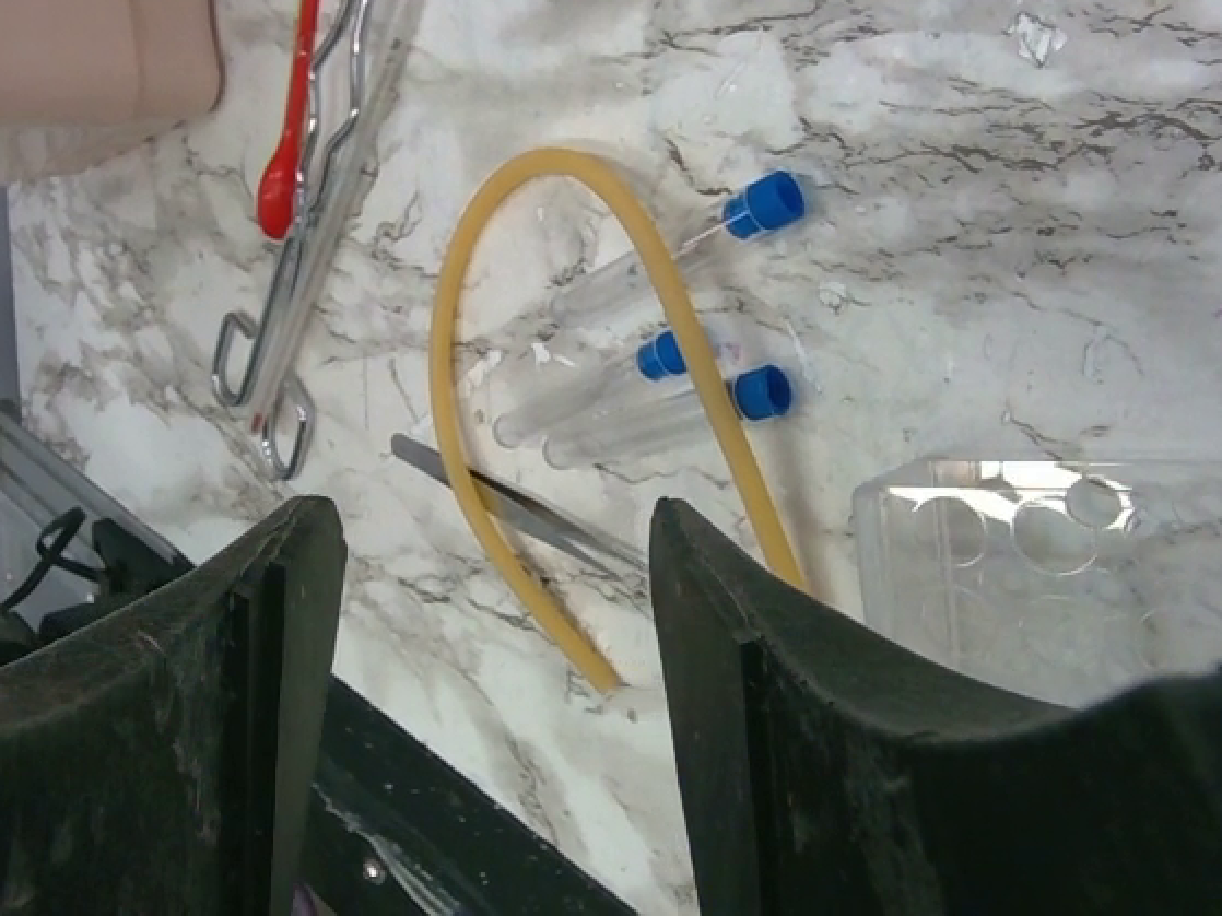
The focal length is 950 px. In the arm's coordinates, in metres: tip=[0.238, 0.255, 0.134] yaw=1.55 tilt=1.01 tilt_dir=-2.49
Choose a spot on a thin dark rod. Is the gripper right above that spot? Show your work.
Thin dark rod: at (545, 519)
Going straight down, the gripper lands at: (851, 418)
Gap right in the picture ≈ -0.104 m
Gap up in the picture ≈ -0.046 m
Picture right, in the arm's axes = (cos(yaw), sin(yaw)) = (cos(1.55), sin(1.55)) = (0.021, 1.000)
Picture up, in the arm's axes = (-sin(yaw), cos(yaw)) = (-1.000, 0.021)
Move = gap right × picture right + gap up × picture up = -0.104 × (0.021, 1.000) + (-0.046) × (-1.000, 0.021) = (0.044, -0.105) m
Goal = tip + move = (0.238, 0.255) + (0.044, -0.105) = (0.282, 0.150) m
Length of the move = √(0.044² + (-0.105)²) = 0.114 m
Lined up (within 0.02 m)? 0.114 ≥ 0.02, so no
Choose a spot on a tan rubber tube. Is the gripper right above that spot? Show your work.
Tan rubber tube: at (449, 289)
Going straight down, the gripper lands at: (851, 418)
Gap right in the picture ≈ -0.141 m
Gap up in the picture ≈ 0.029 m
Picture right, in the arm's axes = (cos(yaw), sin(yaw)) = (cos(1.55), sin(1.55)) = (0.021, 1.000)
Picture up, in the arm's axes = (-sin(yaw), cos(yaw)) = (-1.000, 0.021)
Move = gap right × picture right + gap up × picture up = -0.141 × (0.021, 1.000) + 0.029 × (-1.000, 0.021) = (-0.032, -0.140) m
Goal = tip + move = (0.238, 0.255) + (-0.032, -0.140) = (0.206, 0.115) m
Length of the move = √((-0.032)² + (-0.140)²) = 0.144 m
Lined up (within 0.02 m)? 0.144 ≥ 0.02, so no
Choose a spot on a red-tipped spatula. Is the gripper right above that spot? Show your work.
Red-tipped spatula: at (294, 86)
Going straight down, the gripper lands at: (851, 418)
Gap right in the picture ≈ -0.223 m
Gap up in the picture ≈ 0.105 m
Picture right, in the arm's axes = (cos(yaw), sin(yaw)) = (cos(1.55), sin(1.55)) = (0.021, 1.000)
Picture up, in the arm's axes = (-sin(yaw), cos(yaw)) = (-1.000, 0.021)
Move = gap right × picture right + gap up × picture up = -0.223 × (0.021, 1.000) + 0.105 × (-1.000, 0.021) = (-0.110, -0.221) m
Goal = tip + move = (0.238, 0.255) + (-0.110, -0.221) = (0.128, 0.034) m
Length of the move = √((-0.110)² + (-0.221)²) = 0.247 m
Lined up (within 0.02 m)? 0.247 ≥ 0.02, so no
